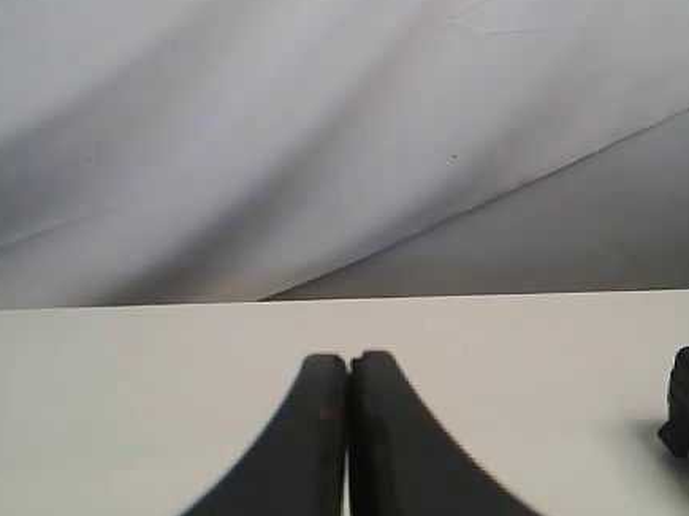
Operator: From where the camera sits, does the spot at pixel column 444, row 436 lie nearer than the spot at pixel column 599, row 407? True or false?
Robot: true
Operator: What's nearer the camera in this picture, the spot at pixel column 433, row 53 or the spot at pixel column 203, row 461?
Robot: spot at pixel column 203, row 461
Operator: Determine whether the spot at pixel column 54, row 121 is positioned at a distance of less than 410 millimetres from the camera. True or false?
Robot: false
Operator: Can you tell how far the spot at pixel column 298, row 54 is from the camera? (in millimetres) A rough figure will do.
Robot: 882
Operator: How far is it from the spot at pixel column 433, row 53 over to the spot at pixel column 444, row 436? (in millimetres) A rough figure will do.
Robot: 850
Operator: Tell me the distance between the camera and the spot at pixel column 110, row 170. (in millimetres) A rough figure will do.
Robot: 912
